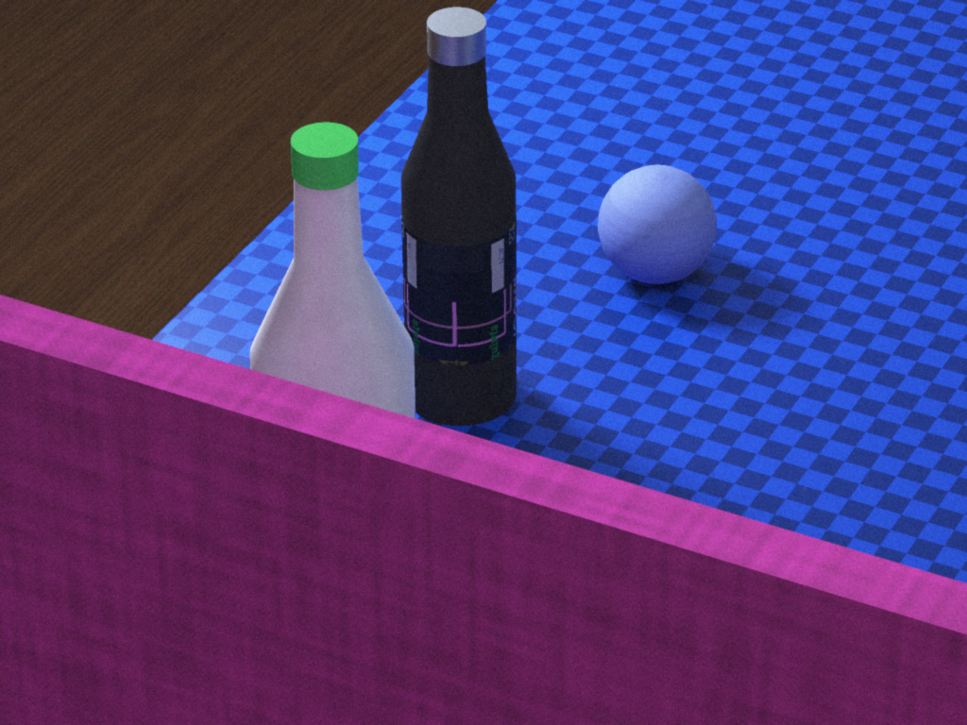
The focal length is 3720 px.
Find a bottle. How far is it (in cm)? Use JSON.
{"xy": [460, 236], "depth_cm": 191.7}
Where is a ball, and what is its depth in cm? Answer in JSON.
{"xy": [657, 224], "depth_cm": 205.2}
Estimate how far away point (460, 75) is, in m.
1.88
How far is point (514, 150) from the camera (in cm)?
221.3
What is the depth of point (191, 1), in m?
3.83
